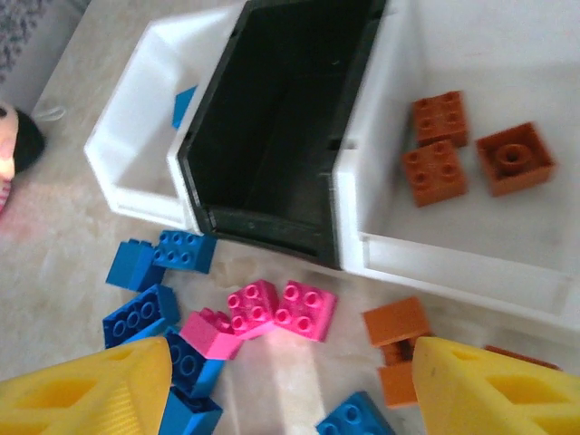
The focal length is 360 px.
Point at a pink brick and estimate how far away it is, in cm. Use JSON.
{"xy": [304, 313], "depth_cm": 22.7}
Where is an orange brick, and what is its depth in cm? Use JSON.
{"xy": [400, 321], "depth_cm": 18.9}
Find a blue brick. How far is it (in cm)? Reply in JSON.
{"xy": [133, 272], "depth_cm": 29.4}
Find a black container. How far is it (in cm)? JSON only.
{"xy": [258, 151], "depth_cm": 30.5}
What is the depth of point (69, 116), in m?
0.52
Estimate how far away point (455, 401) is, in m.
0.07
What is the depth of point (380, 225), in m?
0.23
